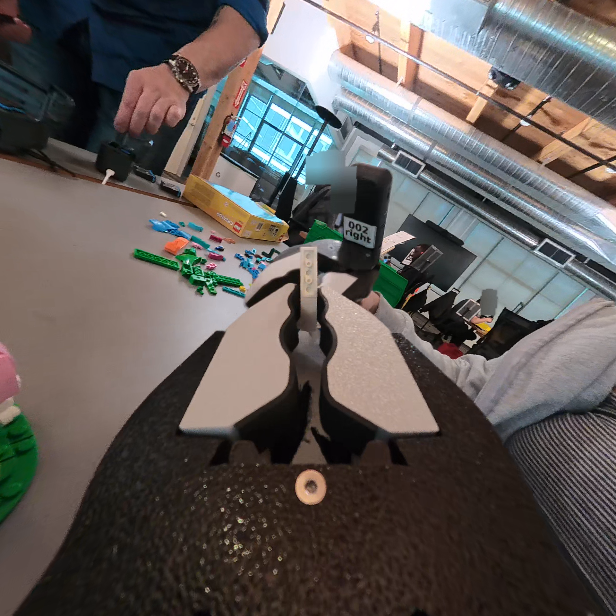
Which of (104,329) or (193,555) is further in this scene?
(104,329)

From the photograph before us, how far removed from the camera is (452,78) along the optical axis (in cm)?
328.3

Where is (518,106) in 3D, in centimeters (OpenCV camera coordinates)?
(289.3, -277.0, 355.5)

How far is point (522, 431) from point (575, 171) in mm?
5793

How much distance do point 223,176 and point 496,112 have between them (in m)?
4.339

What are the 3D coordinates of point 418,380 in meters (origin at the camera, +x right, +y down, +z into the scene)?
(0.033, 0.021, 0.077)

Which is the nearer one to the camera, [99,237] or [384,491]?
[384,491]

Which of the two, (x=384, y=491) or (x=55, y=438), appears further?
(x=55, y=438)

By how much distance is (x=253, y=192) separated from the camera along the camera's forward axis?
4.860 meters

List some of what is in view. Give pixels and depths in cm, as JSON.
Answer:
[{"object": "wristwatch", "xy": [185, 72], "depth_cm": 44.7}, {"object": "black box", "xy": [113, 160], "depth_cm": 45.7}, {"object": "yellow box", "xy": [233, 213], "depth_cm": 61.4}, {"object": "white studded plate", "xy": [308, 271], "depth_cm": 11.9}]

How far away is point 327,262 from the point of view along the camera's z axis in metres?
0.268

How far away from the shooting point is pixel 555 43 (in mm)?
1822

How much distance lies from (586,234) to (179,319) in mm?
6124

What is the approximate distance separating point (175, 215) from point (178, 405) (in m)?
0.514

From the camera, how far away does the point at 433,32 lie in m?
2.230

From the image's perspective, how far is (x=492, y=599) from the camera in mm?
38

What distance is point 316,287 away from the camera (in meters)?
0.121

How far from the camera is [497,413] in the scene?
0.277 metres
